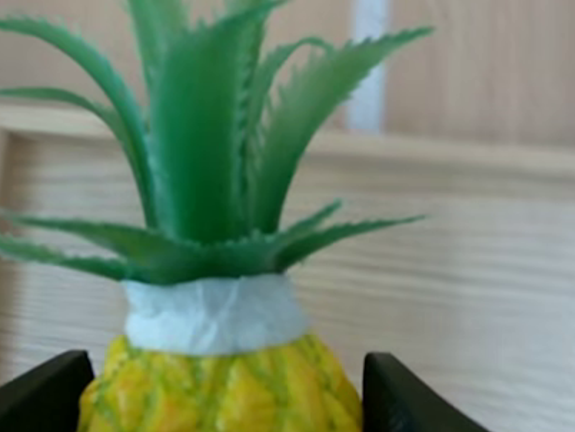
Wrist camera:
<question>how far away is the spot at 571,269 from the camera in this shot
I need it in mm. Leave out the unit.</question>
<answer>165</answer>
<question>How far does the camera sit from the spot at 428,122? I need it in mm. Leave out the unit.</question>
<answer>178</answer>
<question>camera to the spot at 329,153 distance pls
I need it in mm. Leave out the unit.</question>
<answer>174</answer>
<question>In terms of depth, which comes first from the camera: the spot at 82,378 or the spot at 468,243?</question>
<answer>spot at 82,378</answer>
